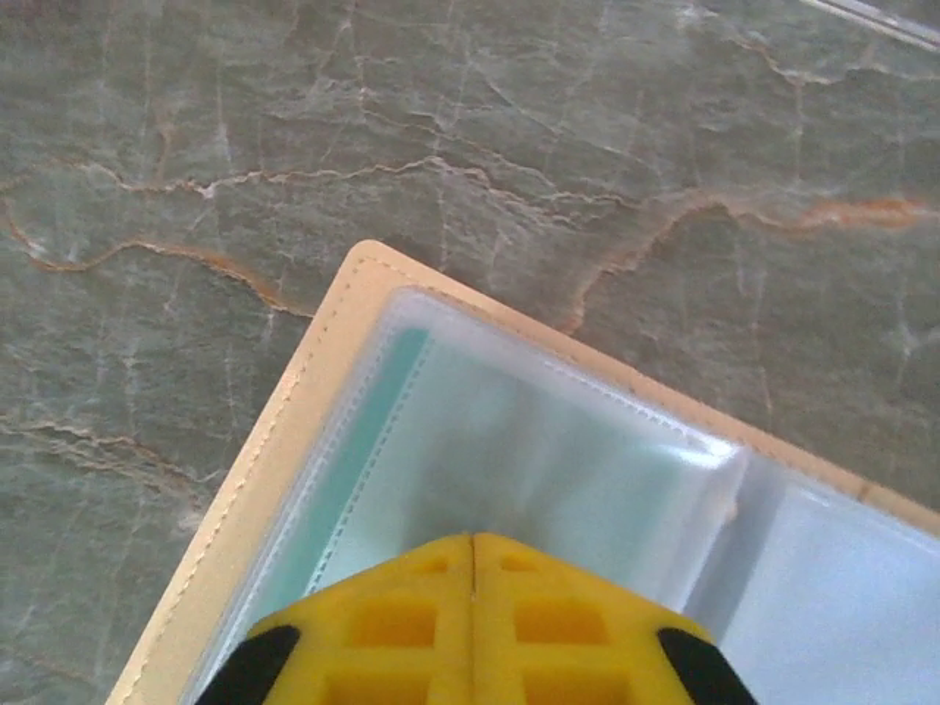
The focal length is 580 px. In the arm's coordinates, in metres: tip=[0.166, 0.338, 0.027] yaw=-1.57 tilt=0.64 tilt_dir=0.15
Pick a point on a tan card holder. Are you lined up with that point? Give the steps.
Tan card holder: at (278, 441)
Where the gripper would land if it went straight down: (485, 550)
Gap right in the picture ≈ -0.040 m
Gap up in the picture ≈ 0.020 m
Picture right, in the arm's axes = (cos(yaw), sin(yaw)) = (cos(-1.57), sin(-1.57)) = (0.001, -1.000)
Picture up, in the arm's axes = (-sin(yaw), cos(yaw)) = (1.000, 0.001)
Move = gap right × picture right + gap up × picture up = -0.040 × (0.001, -1.000) + 0.020 × (1.000, 0.001) = (0.020, 0.040) m
Goal = tip + move = (0.166, 0.338) + (0.020, 0.040) = (0.186, 0.378) m
Length of the move = √(0.020² + 0.040²) = 0.045 m
Lined up (within 0.02 m)? 0.045 ≥ 0.02, so no
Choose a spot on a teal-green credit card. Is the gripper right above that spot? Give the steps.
Teal-green credit card: at (345, 486)
Where the gripper would land if it went straight down: (485, 550)
Gap right in the picture ≈ -0.027 m
Gap up in the picture ≈ 0.011 m
Picture right, in the arm's axes = (cos(yaw), sin(yaw)) = (cos(-1.57), sin(-1.57)) = (0.001, -1.000)
Picture up, in the arm's axes = (-sin(yaw), cos(yaw)) = (1.000, 0.001)
Move = gap right × picture right + gap up × picture up = -0.027 × (0.001, -1.000) + 0.011 × (1.000, 0.001) = (0.011, 0.027) m
Goal = tip + move = (0.166, 0.338) + (0.011, 0.027) = (0.177, 0.365) m
Length of the move = √(0.011² + 0.027²) = 0.029 m
Lined up (within 0.02 m)? 0.029 ≥ 0.02, so no
